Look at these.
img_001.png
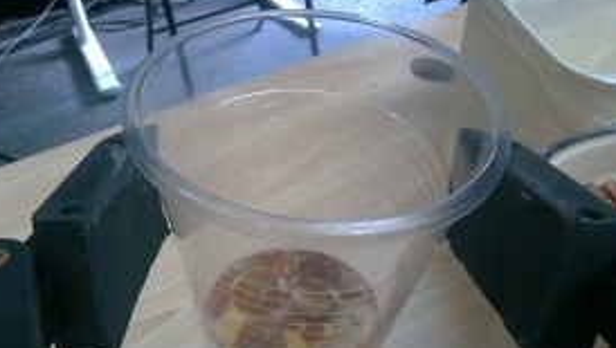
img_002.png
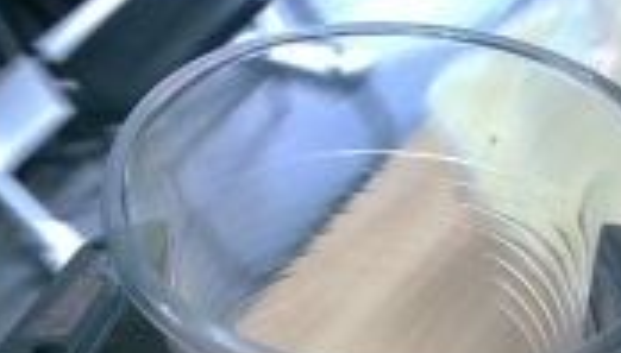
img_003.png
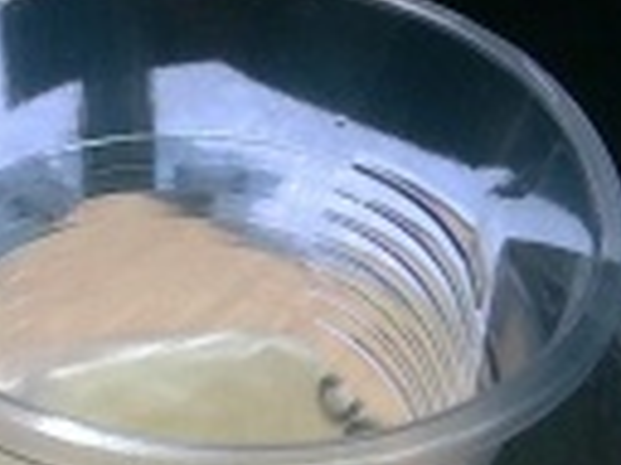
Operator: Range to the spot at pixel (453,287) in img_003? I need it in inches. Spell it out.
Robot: Four inches
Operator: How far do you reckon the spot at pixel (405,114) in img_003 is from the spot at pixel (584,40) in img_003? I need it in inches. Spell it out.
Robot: Fifty-one inches
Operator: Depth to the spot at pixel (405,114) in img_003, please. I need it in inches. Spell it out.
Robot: Five inches
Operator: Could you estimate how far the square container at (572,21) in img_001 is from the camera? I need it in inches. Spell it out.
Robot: Thirteen inches
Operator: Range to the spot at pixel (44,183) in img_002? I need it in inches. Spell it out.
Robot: Eighty-three inches
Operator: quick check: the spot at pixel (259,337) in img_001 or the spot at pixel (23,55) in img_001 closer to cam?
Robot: The spot at pixel (259,337) in img_001
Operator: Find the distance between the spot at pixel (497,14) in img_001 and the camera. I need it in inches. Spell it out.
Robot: Eleven inches
